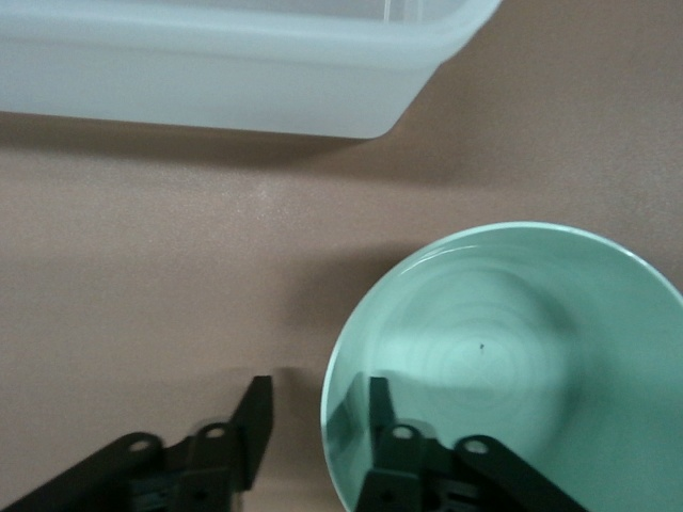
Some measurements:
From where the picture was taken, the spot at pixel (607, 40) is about 0.16 m away.
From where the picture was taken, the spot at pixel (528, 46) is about 0.16 m away.
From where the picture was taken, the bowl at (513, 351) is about 0.17 m away.
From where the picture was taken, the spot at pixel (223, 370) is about 0.17 m away.
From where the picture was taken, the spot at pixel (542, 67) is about 0.16 m away.
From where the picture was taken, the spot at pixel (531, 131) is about 0.16 m away.
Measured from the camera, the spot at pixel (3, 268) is 0.17 m away.
